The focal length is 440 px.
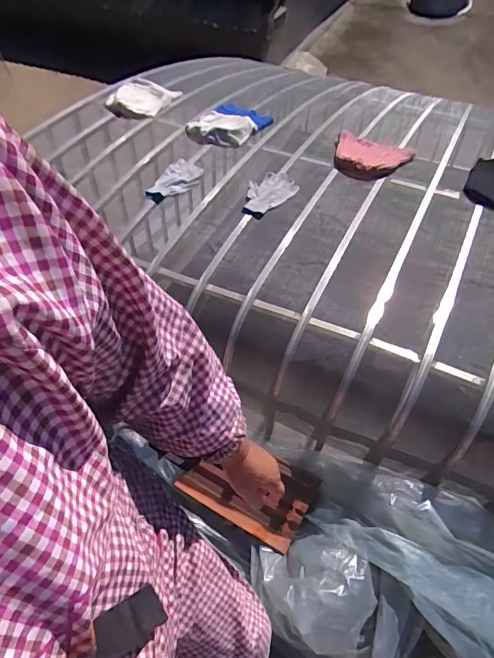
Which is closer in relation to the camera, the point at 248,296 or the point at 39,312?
the point at 39,312

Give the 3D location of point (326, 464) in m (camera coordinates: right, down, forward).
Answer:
(0.216, 0.373, 1.149)

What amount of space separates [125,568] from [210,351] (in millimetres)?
217

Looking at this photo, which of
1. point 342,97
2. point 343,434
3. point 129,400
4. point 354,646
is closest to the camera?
point 129,400

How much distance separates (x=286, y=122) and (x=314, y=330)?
1039 mm

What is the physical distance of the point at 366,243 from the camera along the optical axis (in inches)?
51.01

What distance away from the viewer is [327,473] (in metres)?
1.139

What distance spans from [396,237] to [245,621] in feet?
3.506

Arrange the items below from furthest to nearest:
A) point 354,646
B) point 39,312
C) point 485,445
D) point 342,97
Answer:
1. point 342,97
2. point 485,445
3. point 354,646
4. point 39,312

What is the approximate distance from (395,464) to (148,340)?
3.098ft

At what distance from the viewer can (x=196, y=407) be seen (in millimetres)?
453

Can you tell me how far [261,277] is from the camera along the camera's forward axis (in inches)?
47.25

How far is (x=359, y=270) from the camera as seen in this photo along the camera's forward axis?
3.937 ft

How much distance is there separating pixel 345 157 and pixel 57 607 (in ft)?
5.130

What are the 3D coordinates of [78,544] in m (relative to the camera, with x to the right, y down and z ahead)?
(-0.083, 0.106, 0.199)

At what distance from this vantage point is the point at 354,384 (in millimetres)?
1057

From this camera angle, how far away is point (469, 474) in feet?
3.323

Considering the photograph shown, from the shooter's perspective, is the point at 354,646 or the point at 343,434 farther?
the point at 343,434

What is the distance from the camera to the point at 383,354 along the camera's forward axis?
1.054 metres

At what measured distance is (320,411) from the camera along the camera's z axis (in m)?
1.098

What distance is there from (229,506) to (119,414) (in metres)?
0.863

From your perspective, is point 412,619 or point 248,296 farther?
point 248,296

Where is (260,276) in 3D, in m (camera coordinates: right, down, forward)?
(0.035, -0.133, 1.202)
